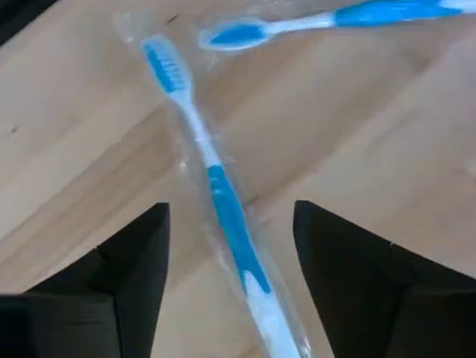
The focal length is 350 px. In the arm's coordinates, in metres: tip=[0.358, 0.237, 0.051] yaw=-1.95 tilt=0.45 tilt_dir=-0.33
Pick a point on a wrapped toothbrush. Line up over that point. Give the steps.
Wrapped toothbrush: at (218, 189)
Where the gripper would land: (231, 211)
Error right in the image ~ -0.005 m
Error up in the image ~ 0.010 m
Image right, in the arm's axes = (cos(yaw), sin(yaw)) = (cos(-1.95), sin(-1.95)) = (-0.370, -0.929)
Image up, in the arm's axes = (-sin(yaw), cos(yaw)) = (0.929, -0.370)
Move = error right * image right + error up * image up = -0.005 * (-0.370, -0.929) + 0.010 * (0.929, -0.370) = (0.011, 0.001) m
Goal = tip + move = (0.358, 0.237) + (0.011, 0.001) = (0.369, 0.238) m
Distance to move = sqrt(0.011**2 + 0.001**2) = 0.011 m
Lined up before moving (within 0.02 m)? 0.011 < 0.02, so yes
